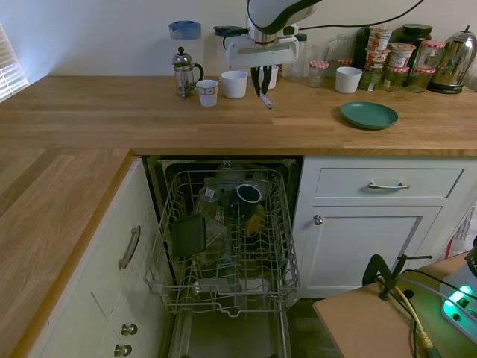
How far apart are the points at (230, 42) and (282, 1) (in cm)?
22.0
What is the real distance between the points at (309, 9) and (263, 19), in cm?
12.5
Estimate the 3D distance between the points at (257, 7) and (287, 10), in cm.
6.3
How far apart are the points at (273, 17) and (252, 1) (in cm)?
5.4
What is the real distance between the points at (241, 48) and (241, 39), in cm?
2.0
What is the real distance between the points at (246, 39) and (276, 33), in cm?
7.7
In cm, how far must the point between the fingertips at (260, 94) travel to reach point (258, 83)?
4.5
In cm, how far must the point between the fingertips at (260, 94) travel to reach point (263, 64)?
10.1
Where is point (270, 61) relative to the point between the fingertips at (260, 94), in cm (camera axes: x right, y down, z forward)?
2.2, -6.6, -8.4
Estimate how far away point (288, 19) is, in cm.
60.3
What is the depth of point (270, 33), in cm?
62.4
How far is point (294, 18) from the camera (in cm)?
62.3
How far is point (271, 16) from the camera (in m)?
0.586
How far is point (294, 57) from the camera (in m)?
0.815
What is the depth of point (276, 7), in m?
0.573
